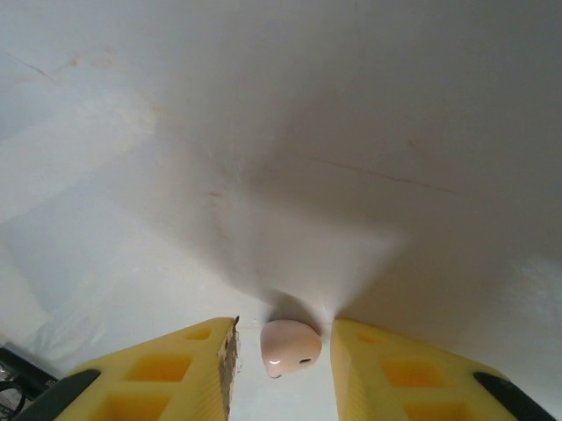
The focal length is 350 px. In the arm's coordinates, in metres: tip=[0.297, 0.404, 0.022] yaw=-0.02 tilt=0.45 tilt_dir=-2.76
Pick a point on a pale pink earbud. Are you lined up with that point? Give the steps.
Pale pink earbud: pixel (291, 346)
Where the gripper would land: (284, 333)
Offset right in the image ≈ 0.003 m
Offset up in the image ≈ 0.001 m
Image right, in the arm's axes = (cos(yaw), sin(yaw)) = (cos(-0.02), sin(-0.02)) = (1.000, -0.020)
Image up, in the arm's axes = (-sin(yaw), cos(yaw)) = (0.020, 1.000)
Move = offset right × image right + offset up × image up = 0.003 × (1.000, -0.020) + 0.001 × (0.020, 1.000) = (0.003, 0.001) m
New position = tip + move = (0.297, 0.404) + (0.003, 0.001) = (0.300, 0.405) m
Distance to move = √(0.003² + 0.001²) = 0.003 m
Lined up (within 0.02 m)? 0.003 < 0.02, so yes
